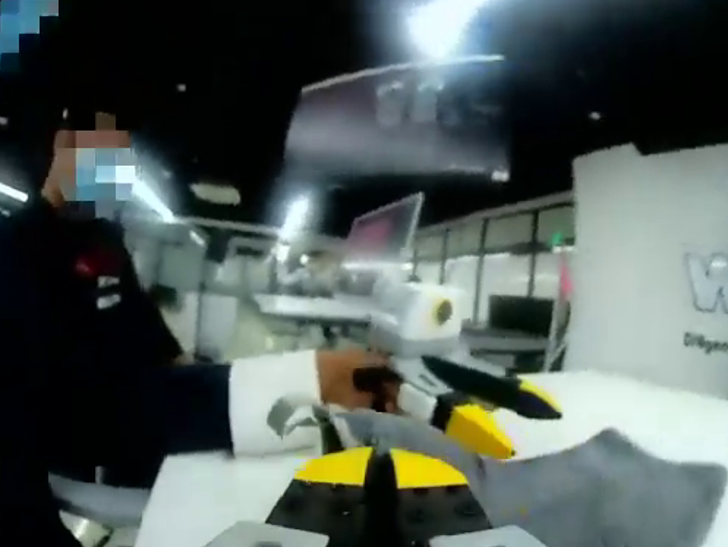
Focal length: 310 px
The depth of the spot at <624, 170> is 1.947 m.
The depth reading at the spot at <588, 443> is 0.222 m.
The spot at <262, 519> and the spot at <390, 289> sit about 0.217 m from each other.
